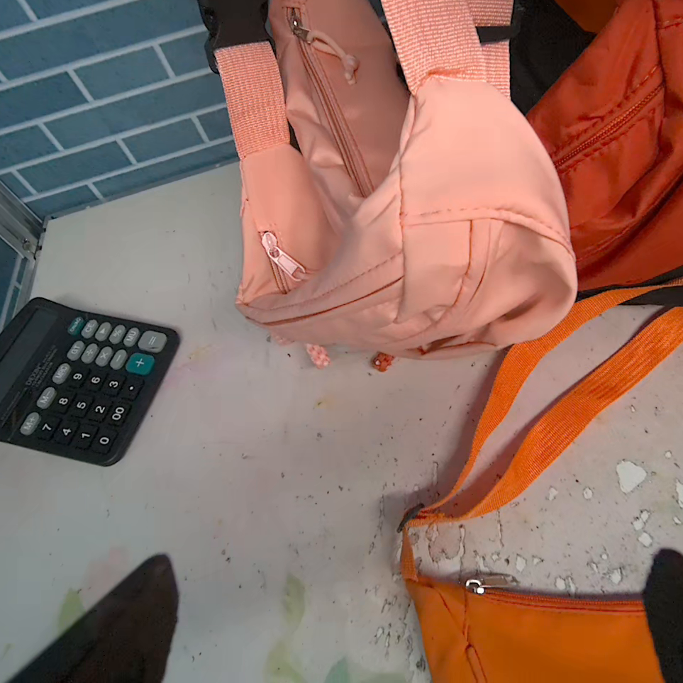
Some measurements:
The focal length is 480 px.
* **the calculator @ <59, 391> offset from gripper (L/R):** 11.7 in left
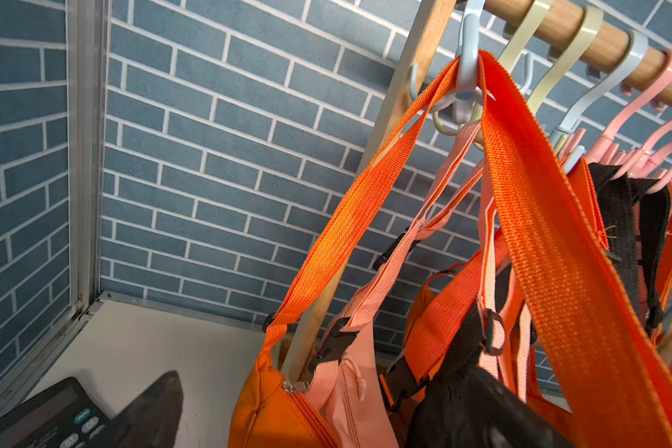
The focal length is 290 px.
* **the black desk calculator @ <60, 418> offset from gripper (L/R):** 12.2 in left
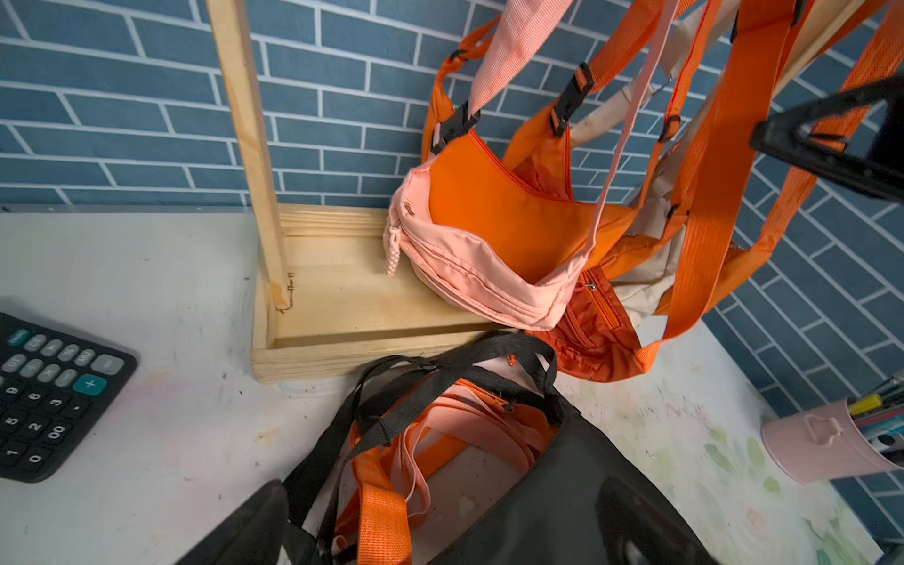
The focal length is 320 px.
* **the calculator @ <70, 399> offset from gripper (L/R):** 13.8 in left
